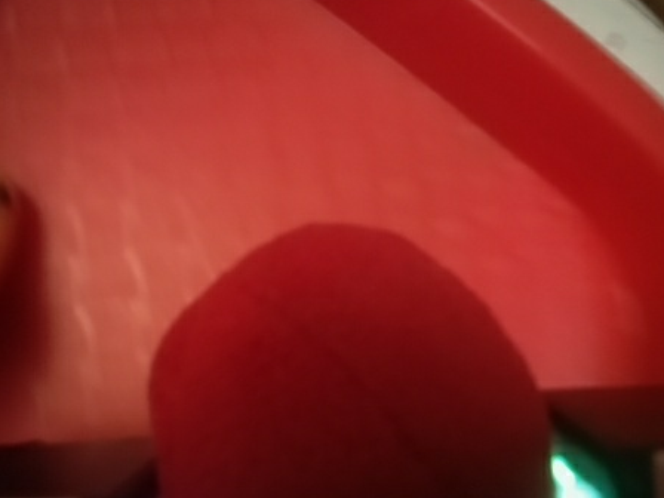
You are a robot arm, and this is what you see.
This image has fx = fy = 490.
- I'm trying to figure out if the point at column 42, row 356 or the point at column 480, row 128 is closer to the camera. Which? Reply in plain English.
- That would be the point at column 42, row 356.
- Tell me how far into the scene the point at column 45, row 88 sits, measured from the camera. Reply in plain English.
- That's 0.08 metres.
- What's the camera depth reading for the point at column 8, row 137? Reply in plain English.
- 0.08 metres.
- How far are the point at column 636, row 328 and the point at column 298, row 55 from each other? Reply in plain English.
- Best guess: 0.08 metres.
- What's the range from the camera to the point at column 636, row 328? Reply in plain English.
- Depth: 0.09 metres.
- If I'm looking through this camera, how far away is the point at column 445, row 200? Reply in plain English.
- 0.09 metres from the camera.
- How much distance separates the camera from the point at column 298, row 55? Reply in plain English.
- Approximately 0.09 metres.
